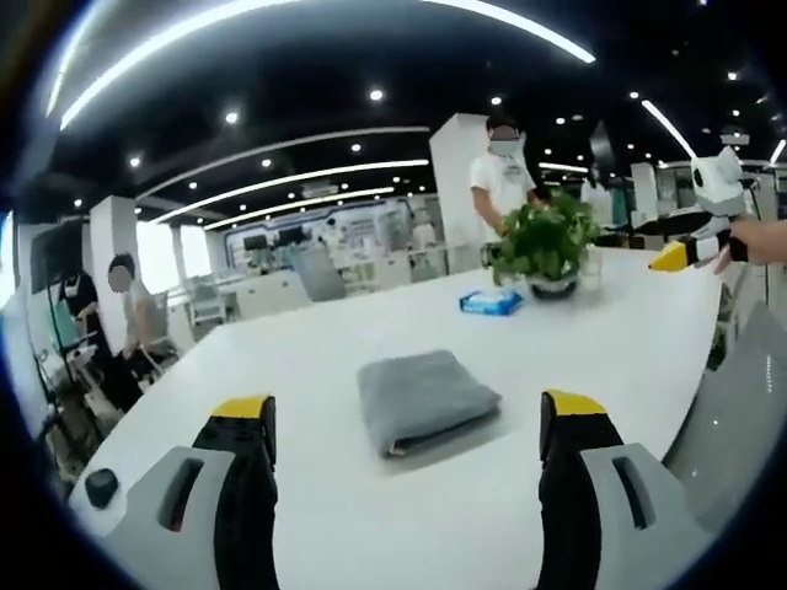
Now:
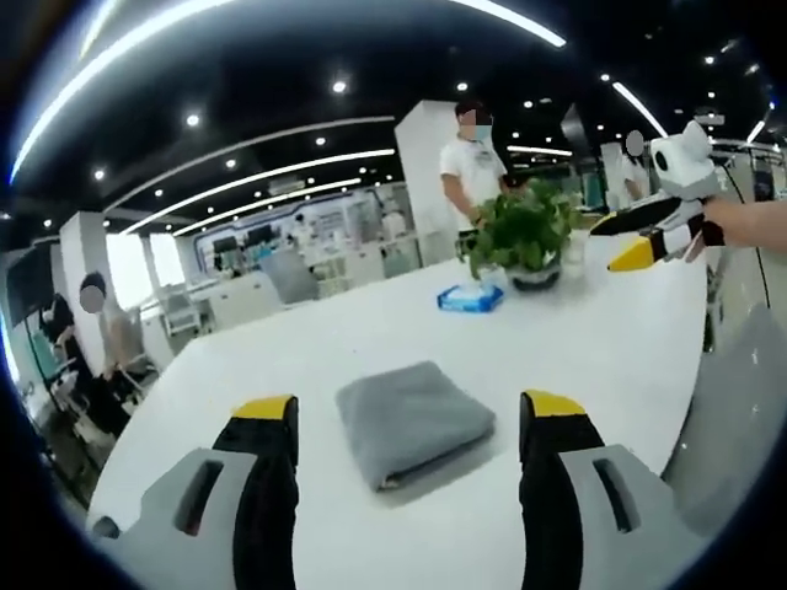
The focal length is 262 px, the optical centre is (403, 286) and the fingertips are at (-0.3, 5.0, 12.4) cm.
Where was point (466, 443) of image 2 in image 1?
[472, 419]
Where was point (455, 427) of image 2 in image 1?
[463, 404]
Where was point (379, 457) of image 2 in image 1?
[390, 427]
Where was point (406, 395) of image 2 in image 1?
[420, 375]
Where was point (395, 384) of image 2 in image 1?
[412, 366]
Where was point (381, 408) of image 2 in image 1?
[397, 386]
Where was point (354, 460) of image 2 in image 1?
[366, 430]
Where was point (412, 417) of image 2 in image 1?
[424, 394]
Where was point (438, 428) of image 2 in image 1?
[447, 404]
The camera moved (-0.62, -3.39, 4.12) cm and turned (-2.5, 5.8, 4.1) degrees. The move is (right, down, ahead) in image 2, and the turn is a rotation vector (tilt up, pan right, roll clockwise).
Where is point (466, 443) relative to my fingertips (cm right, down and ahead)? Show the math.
Match in image 1: (472, 419)
Lens distortion: too large to triangulate
Depth by eye ~ 28.0 cm
Right of the camera ~ 7.9 cm
Down from the camera ~ 19.8 cm
From the fingertips = (right, down, depth) - fingertips = (7.9, 19.8, 28.0) - (-0.3, 5.0, 12.4) = (8.2, 14.8, 15.6) cm
If I closed now, would that point be between the fingertips? no
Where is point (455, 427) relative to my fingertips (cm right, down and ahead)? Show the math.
Match in image 1: (463, 404)
Lens distortion: too large to triangulate
Depth by eye ~ 26.8 cm
Right of the camera ~ 6.0 cm
Down from the camera ~ 16.4 cm
From the fingertips = (right, down, depth) - fingertips = (6.0, 16.4, 26.8) - (-0.3, 5.0, 12.4) = (6.3, 11.4, 14.4) cm
If I closed now, would that point be between the fingertips? no
